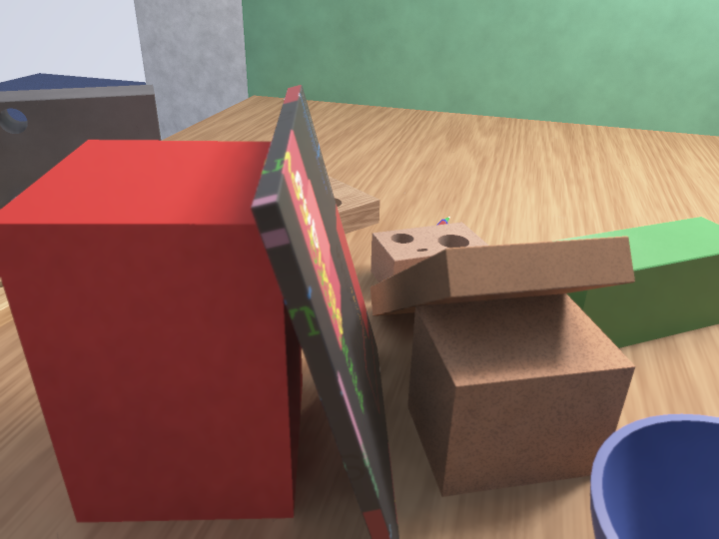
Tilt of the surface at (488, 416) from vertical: 0°
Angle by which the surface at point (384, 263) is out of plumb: 0°
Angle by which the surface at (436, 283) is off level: 90°
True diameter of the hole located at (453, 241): 2.7 centimeters
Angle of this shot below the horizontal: 29°
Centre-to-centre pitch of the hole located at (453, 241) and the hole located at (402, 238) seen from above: 4.3 centimeters
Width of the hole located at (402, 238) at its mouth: 2.0 centimeters
